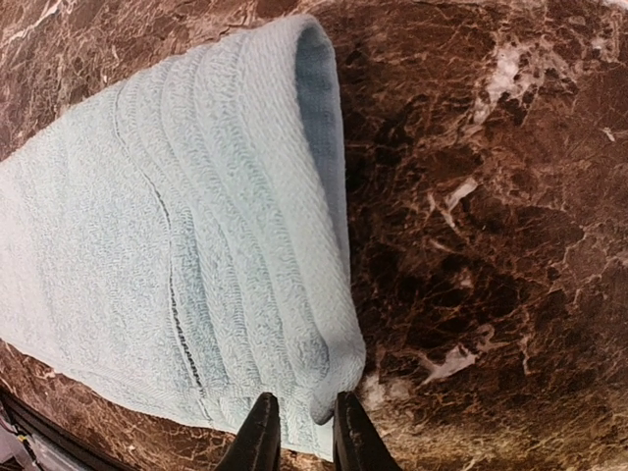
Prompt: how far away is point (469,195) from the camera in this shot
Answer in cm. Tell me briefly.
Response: 8.7 centimeters from the camera.

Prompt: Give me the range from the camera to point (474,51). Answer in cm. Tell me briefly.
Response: Somewhere near 7.8 centimeters.

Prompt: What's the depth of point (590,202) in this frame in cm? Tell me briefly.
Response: Estimated at 7.3 centimeters.

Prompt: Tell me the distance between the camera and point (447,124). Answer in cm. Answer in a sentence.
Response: I'd say 8.6 centimeters.

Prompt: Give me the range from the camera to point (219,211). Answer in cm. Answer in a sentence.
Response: I'd estimate 10.0 centimeters.

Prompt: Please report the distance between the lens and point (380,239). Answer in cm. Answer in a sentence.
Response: Point (380,239) sits about 9.9 centimeters away.

